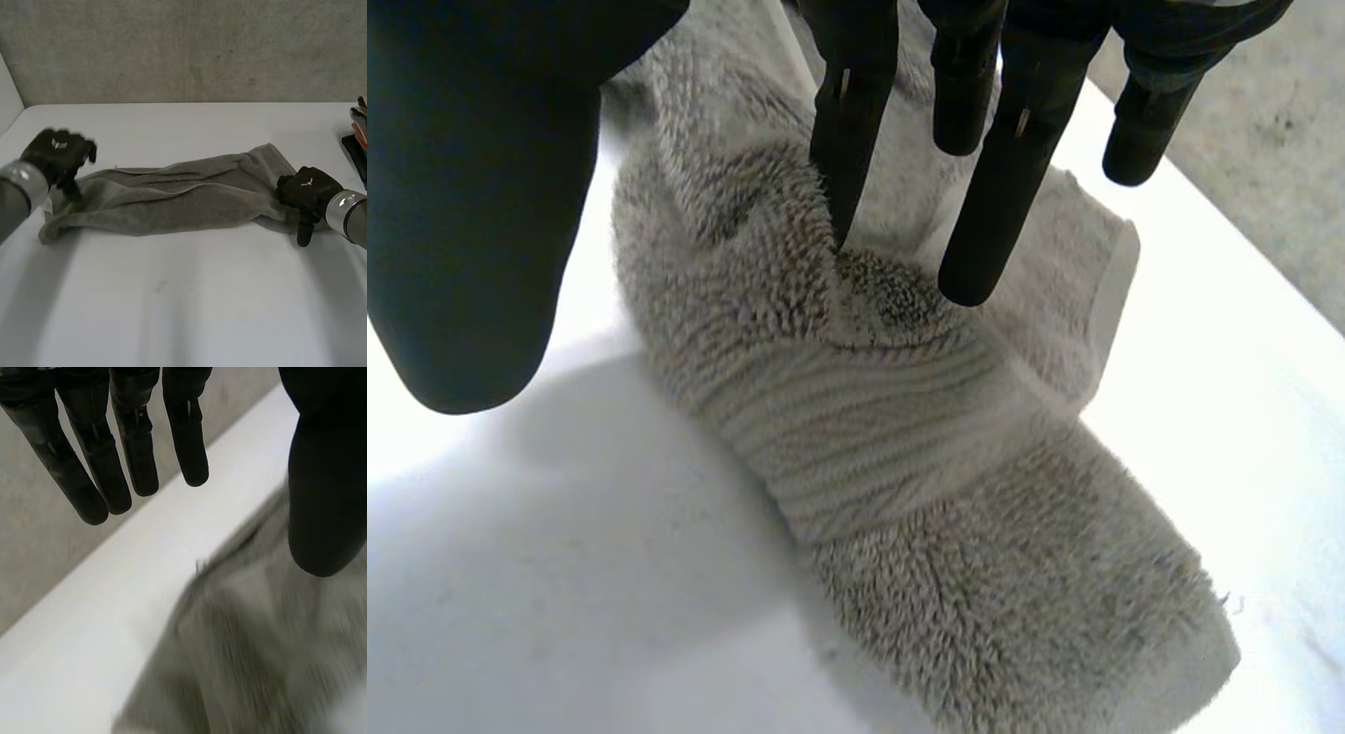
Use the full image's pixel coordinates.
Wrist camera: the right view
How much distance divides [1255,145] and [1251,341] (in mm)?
268

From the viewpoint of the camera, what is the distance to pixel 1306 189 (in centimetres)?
49.9

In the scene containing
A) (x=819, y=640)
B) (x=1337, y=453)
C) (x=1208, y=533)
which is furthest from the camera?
(x=1337, y=453)

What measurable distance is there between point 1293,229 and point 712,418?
56.8cm

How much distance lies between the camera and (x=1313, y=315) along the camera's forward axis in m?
0.481

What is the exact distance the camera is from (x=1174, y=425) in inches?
9.88

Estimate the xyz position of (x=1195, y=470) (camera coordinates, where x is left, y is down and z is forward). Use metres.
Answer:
(-0.138, 0.043, 0.240)

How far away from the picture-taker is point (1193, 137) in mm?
558

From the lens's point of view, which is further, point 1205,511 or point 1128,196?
point 1128,196

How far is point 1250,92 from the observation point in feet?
1.689

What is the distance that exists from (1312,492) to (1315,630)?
0.083 metres

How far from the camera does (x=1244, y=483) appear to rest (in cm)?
25.3

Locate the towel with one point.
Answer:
(873, 415)

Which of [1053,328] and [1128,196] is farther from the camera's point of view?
[1128,196]

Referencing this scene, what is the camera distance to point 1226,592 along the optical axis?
0.684 feet

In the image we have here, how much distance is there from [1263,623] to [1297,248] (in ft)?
1.402

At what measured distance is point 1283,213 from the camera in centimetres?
51.4

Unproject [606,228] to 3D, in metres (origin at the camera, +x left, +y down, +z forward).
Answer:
(0.063, -0.034, 0.155)
